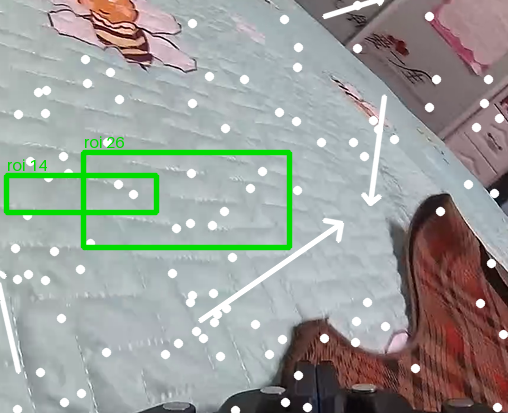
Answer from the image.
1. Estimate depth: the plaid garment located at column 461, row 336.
26.4 cm
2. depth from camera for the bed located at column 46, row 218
11.8 cm
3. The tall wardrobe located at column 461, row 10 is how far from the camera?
182.6 cm
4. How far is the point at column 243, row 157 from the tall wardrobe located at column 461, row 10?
209.7 cm
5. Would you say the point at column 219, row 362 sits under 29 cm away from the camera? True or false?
True
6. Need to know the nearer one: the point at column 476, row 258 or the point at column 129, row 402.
The point at column 129, row 402
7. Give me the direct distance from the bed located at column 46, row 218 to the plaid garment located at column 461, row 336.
26.2 cm
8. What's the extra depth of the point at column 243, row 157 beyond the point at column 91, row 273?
11.9 cm
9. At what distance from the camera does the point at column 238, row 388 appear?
12.3 cm
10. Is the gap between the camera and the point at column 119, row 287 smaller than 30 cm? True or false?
True
